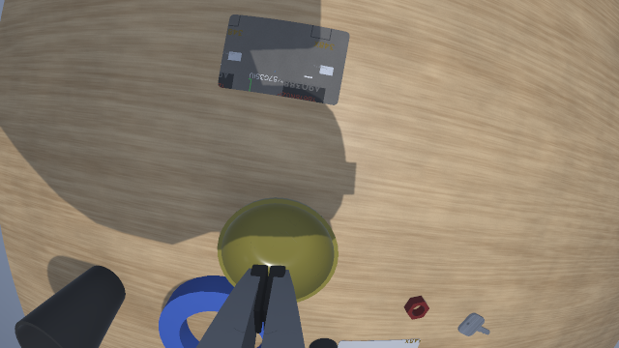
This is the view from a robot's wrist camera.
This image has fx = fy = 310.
The z-distance from the camera to the key @ 473,325 is 27.1 cm.
From the lens, the card @ 283,59 is about 20.6 cm away.
Taking depth into account, the bowl @ 280,244 and the key @ 473,325 are 22.5 cm apart.
